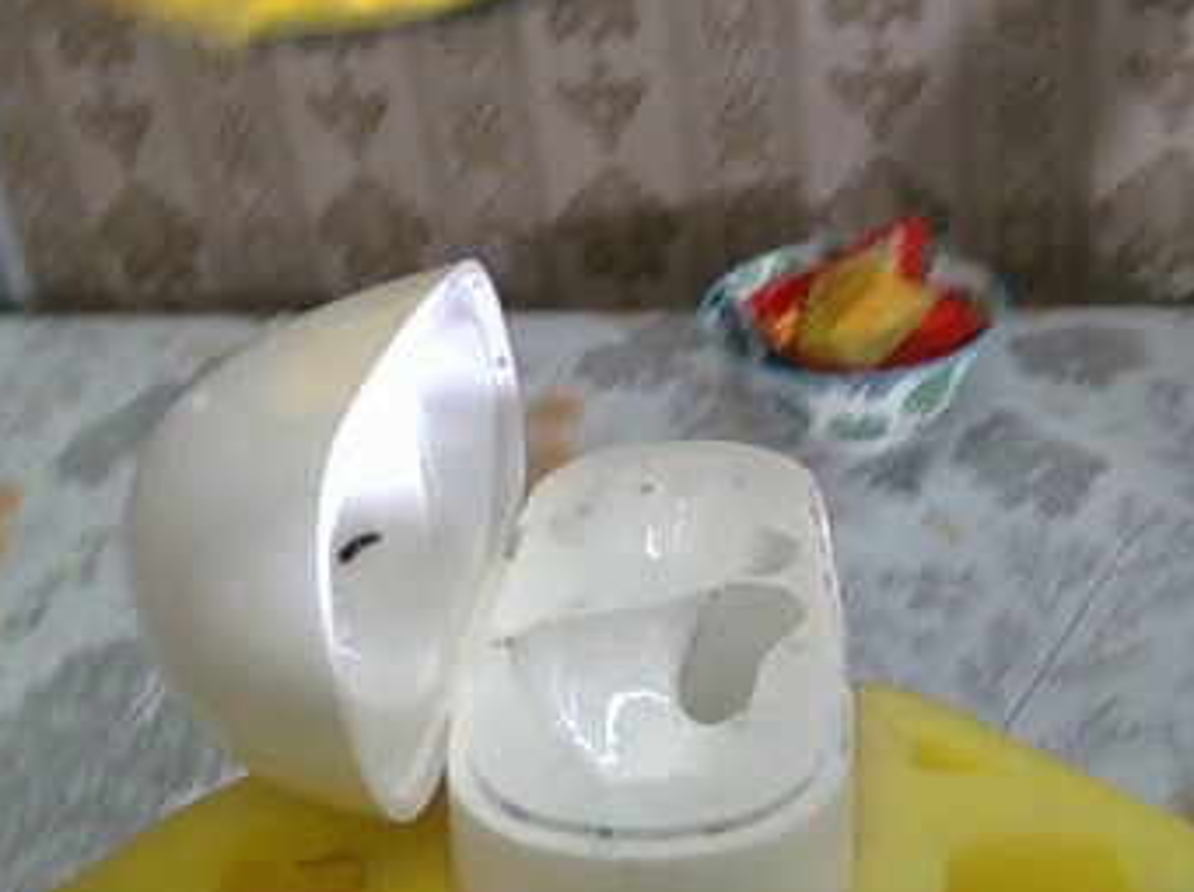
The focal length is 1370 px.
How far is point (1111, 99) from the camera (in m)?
0.655
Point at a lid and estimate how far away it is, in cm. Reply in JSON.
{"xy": [334, 484], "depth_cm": 6.2}
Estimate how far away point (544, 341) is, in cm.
67.3
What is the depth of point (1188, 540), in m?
0.484
